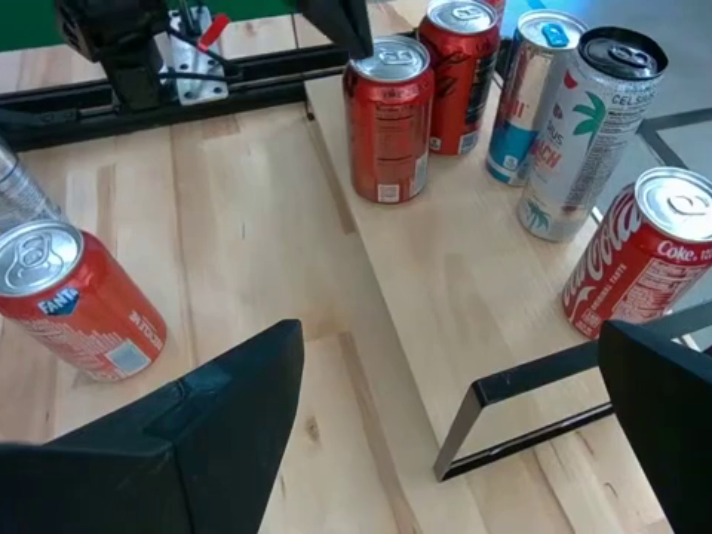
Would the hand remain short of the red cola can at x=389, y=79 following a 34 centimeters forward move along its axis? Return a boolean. False
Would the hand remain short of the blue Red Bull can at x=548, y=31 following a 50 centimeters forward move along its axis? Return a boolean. False
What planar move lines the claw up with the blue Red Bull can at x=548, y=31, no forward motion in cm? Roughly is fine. Go 8 centimeters to the right and 9 centimeters up.
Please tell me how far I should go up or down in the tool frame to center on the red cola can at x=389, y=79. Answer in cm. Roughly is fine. The TCP, moving up or down in gripper coordinates to center on the red cola can at x=389, y=79, needs to go 6 centimeters up.
